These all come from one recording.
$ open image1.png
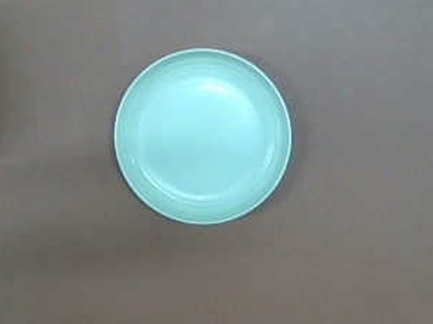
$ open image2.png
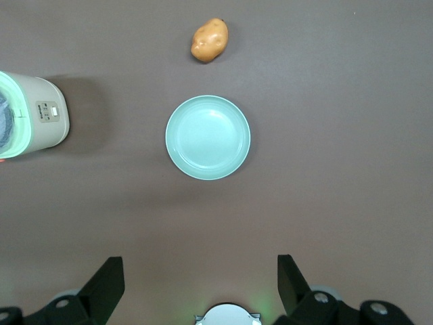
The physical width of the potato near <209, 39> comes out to 4 inches.
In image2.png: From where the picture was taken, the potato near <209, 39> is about 21 inches away.
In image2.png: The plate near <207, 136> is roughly 8 inches across.
